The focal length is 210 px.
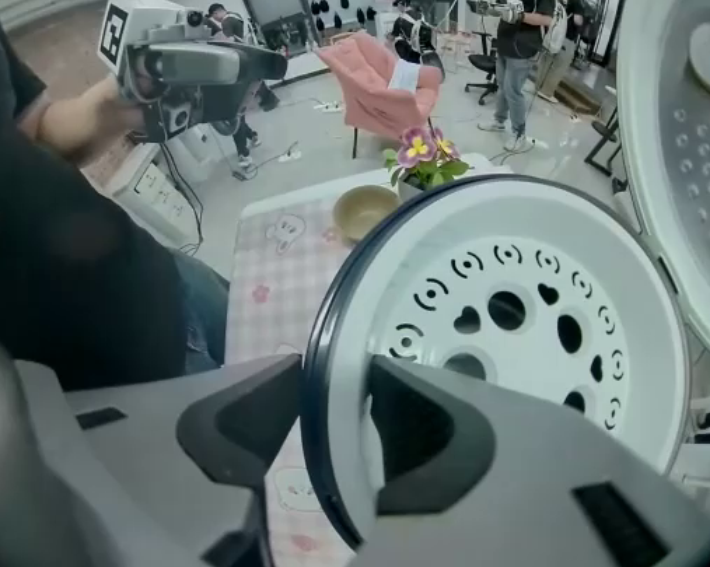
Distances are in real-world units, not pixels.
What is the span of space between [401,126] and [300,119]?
1.69m

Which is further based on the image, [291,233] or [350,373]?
[291,233]

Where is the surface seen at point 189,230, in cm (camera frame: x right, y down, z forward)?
(-168.3, -50.1, 175.2)

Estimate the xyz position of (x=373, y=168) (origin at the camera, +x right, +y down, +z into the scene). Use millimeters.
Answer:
(157, -922, 1552)

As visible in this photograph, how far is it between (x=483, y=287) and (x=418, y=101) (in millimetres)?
1628

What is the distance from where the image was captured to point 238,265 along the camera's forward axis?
1.326 ft

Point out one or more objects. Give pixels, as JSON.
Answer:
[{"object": "tray", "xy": [552, 319]}]

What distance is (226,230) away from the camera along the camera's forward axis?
165.8 centimetres

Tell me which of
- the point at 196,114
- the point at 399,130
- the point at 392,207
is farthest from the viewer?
the point at 399,130

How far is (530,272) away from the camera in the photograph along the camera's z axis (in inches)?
5.14

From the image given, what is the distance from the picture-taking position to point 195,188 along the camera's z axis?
2.04 metres

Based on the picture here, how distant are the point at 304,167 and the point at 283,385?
6.657 feet

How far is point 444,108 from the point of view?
68.40 inches

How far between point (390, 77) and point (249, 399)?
199.5 centimetres

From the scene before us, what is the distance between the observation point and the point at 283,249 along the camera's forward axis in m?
0.40

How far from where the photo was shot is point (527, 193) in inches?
4.75

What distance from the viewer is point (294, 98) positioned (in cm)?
239.6

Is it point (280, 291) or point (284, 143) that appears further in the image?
point (284, 143)
